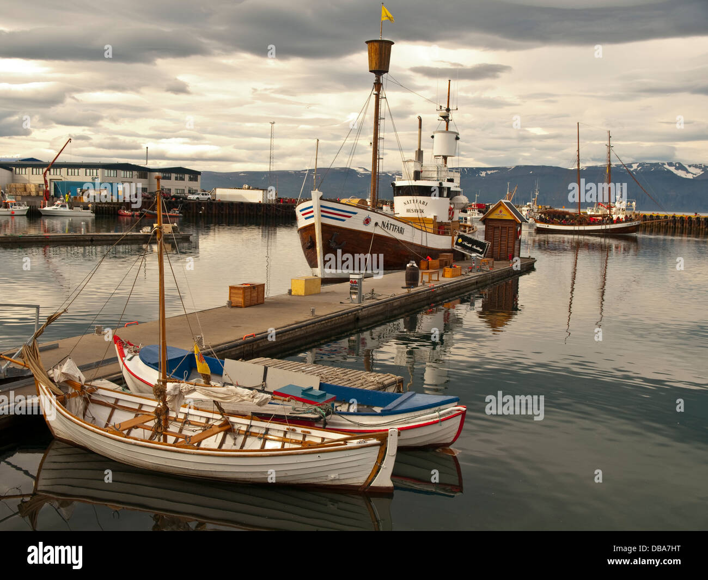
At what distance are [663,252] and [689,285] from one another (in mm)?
33978

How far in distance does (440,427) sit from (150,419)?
6497 mm

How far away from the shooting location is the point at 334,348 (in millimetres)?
22531

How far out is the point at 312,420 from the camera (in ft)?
39.2

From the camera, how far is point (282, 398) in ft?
41.5

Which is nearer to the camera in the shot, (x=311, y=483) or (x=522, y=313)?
(x=311, y=483)

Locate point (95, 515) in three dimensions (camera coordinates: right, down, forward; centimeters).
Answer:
(-483, 420, 1059)

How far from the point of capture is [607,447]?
13.9m

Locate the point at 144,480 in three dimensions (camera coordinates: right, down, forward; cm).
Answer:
(-437, 398, 1187)

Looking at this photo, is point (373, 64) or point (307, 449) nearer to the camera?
point (307, 449)

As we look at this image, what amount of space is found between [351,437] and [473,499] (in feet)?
9.18

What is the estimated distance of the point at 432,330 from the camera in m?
26.5

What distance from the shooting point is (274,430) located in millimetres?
11969

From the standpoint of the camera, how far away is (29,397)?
13.6m

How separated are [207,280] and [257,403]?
29.3m

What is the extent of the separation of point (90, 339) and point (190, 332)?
3.21 metres

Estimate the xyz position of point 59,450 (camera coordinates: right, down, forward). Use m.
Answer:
(-6.78, 3.69, 13.09)

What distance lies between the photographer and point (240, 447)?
12039 millimetres

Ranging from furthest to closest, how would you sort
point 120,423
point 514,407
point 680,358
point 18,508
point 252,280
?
point 252,280 → point 680,358 → point 514,407 → point 120,423 → point 18,508

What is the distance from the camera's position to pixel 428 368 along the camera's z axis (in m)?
20.1

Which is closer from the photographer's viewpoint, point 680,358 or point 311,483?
point 311,483

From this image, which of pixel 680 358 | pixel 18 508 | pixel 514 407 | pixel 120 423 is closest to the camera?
pixel 18 508

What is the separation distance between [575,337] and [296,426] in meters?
17.6
